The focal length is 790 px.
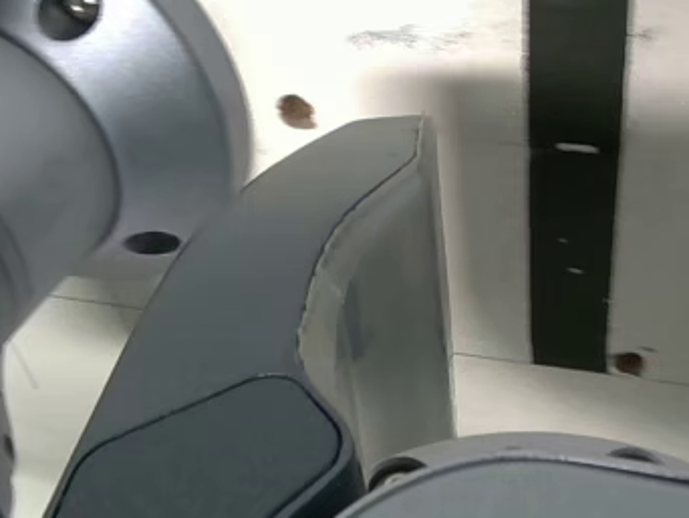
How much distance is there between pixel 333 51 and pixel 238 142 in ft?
0.108

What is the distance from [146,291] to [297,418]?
0.174m

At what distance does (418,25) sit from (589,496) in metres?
0.116

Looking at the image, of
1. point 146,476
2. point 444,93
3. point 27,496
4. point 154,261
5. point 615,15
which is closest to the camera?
point 146,476

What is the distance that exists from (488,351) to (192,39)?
0.109 meters

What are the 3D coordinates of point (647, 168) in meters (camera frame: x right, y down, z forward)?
(0.063, -0.019, 0.158)

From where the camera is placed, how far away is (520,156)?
0.166 meters

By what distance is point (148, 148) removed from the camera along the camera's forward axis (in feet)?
0.569

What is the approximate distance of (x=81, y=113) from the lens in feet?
0.538

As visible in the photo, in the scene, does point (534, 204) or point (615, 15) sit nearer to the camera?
point (615, 15)

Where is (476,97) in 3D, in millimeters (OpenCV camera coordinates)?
(28, -34, 160)

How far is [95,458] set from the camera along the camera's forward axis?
0.074 metres

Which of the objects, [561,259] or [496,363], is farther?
[496,363]

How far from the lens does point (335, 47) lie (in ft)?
0.537

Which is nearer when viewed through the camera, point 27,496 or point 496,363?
point 496,363

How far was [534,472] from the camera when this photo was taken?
6.1 centimetres

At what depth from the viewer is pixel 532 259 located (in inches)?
7.24

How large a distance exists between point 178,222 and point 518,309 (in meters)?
0.086

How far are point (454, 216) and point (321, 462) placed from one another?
0.121 m

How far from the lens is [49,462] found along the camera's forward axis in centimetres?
33.2

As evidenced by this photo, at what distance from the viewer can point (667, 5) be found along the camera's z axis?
0.443 ft

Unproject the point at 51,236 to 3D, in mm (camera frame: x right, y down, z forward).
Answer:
(-57, -5, 161)

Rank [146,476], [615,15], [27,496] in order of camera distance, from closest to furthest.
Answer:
[146,476] → [615,15] → [27,496]
